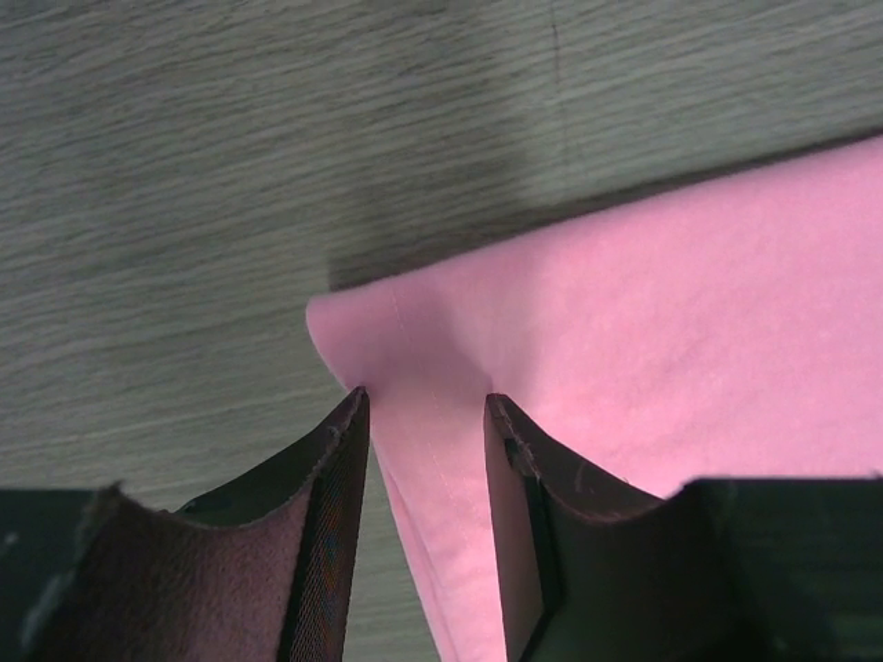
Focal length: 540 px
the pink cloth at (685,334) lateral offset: Right 7.1 cm.
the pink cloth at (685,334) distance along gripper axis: 1.4 cm.
